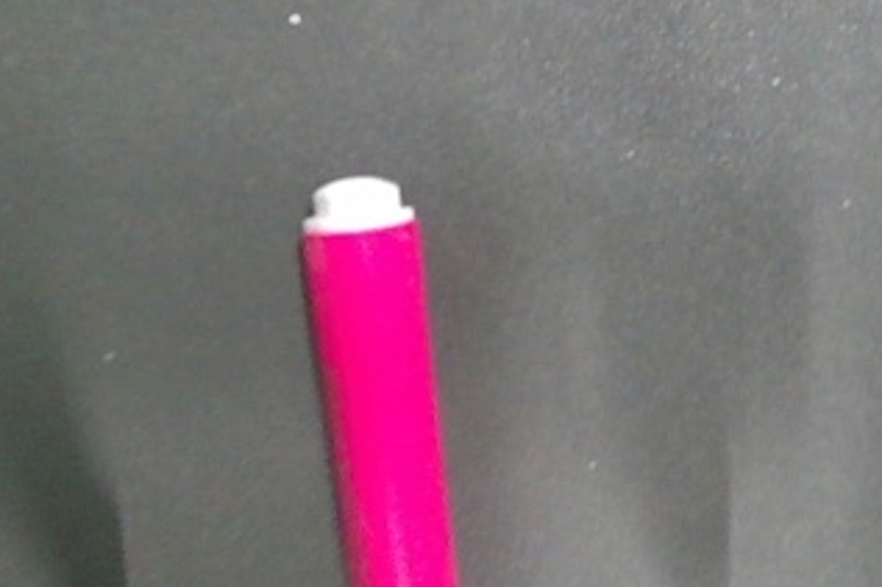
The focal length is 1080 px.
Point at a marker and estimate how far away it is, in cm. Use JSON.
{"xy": [363, 248], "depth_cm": 14.7}
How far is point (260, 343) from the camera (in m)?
0.16
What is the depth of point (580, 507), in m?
0.16
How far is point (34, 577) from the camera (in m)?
0.16
